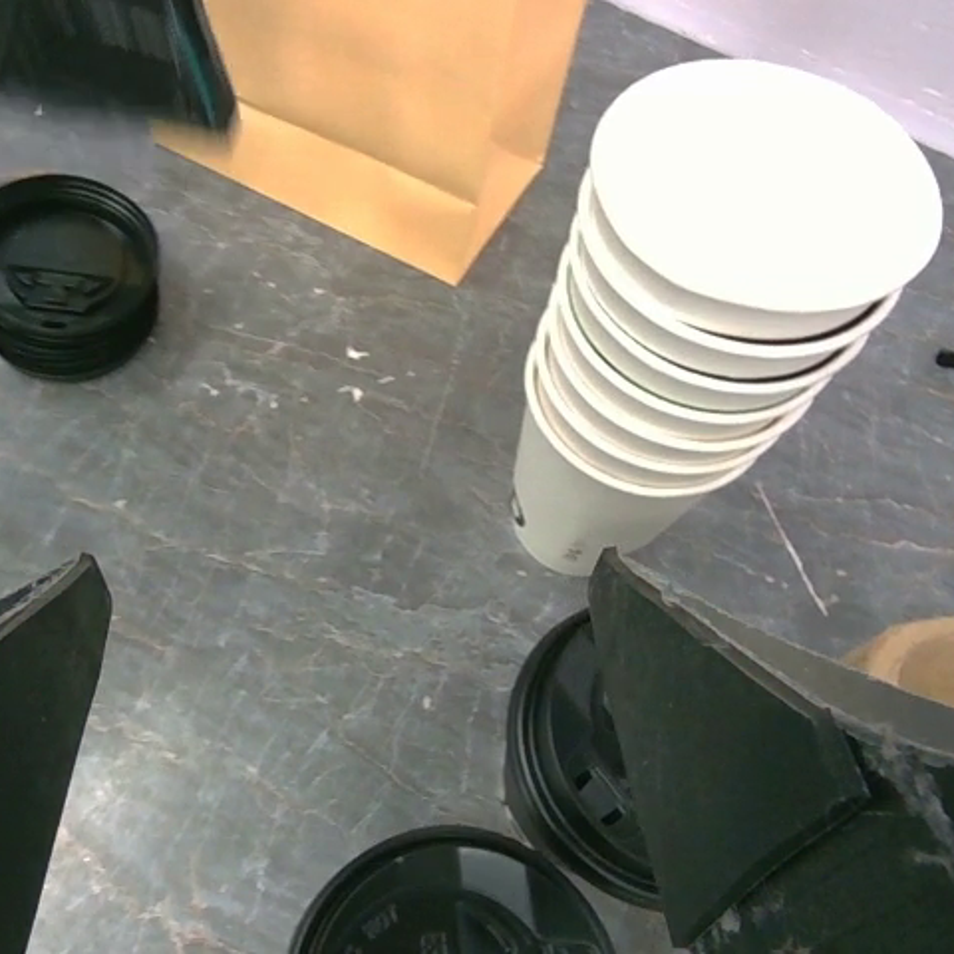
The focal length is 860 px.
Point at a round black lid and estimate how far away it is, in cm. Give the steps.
Pixel: (58, 247)
Opposite edges: (57, 175), (57, 378)
Apparent size = 378 − 175 = 203 px
Physical size ≈ 10.3 cm
Depth = focal length × physical size / apparent size = 860 × 10.3 / 203 = 43.6 cm
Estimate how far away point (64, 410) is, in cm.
43.1
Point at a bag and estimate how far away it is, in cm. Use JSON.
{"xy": [398, 90], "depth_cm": 39.4}
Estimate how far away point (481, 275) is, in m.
0.477
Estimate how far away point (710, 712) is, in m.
0.100
